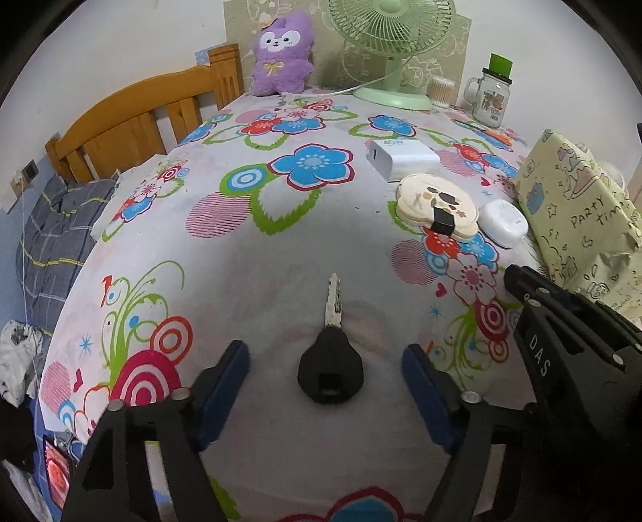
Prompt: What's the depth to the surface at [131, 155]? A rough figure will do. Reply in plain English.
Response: It's about 56 centimetres away.

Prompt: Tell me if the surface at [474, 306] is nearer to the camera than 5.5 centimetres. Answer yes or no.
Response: No.

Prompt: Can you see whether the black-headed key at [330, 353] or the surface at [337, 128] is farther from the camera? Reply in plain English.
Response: The surface at [337, 128] lies farther out.

